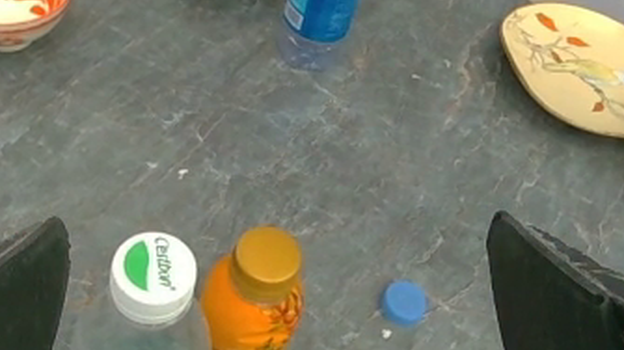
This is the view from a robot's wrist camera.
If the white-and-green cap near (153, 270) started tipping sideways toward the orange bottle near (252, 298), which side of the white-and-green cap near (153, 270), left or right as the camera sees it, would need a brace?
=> right
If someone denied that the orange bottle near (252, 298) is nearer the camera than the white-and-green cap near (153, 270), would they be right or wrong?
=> right
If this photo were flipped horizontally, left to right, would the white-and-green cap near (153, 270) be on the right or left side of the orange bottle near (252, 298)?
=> right
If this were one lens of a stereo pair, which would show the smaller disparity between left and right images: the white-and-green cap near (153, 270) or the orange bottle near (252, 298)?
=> the orange bottle
